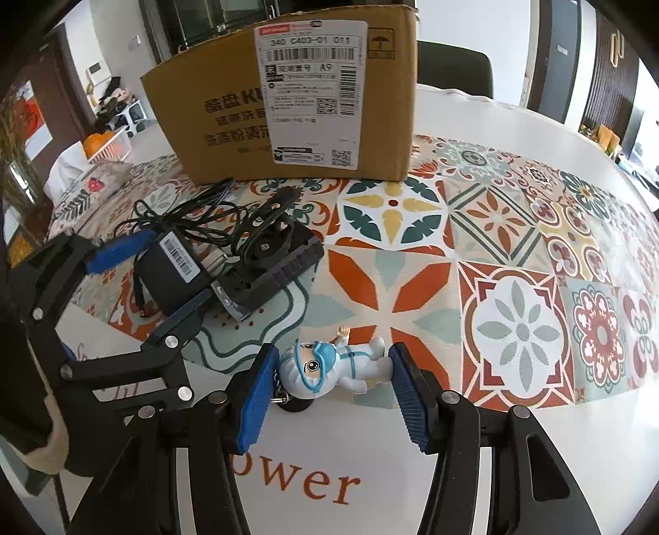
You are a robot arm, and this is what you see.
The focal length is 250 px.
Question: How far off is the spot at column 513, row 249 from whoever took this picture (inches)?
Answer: The depth is 6in.

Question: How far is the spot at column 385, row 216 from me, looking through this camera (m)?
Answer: The depth is 0.19m.

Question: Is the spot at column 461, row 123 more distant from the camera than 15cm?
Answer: Yep.

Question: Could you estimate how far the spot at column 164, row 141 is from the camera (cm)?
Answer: Maybe 40cm.

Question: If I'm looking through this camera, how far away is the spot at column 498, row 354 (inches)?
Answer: The depth is 5in.

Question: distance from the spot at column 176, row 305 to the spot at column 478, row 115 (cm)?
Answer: Around 50cm, point to point.

